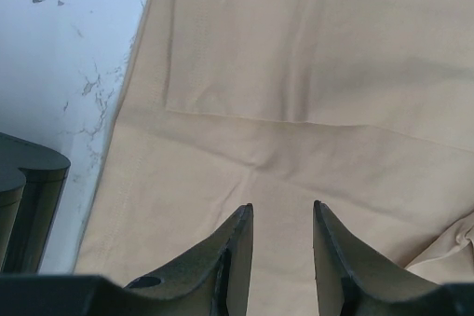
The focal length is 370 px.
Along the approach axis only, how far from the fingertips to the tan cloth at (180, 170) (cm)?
10.3cm
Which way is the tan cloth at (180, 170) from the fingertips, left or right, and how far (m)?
left 0.082m
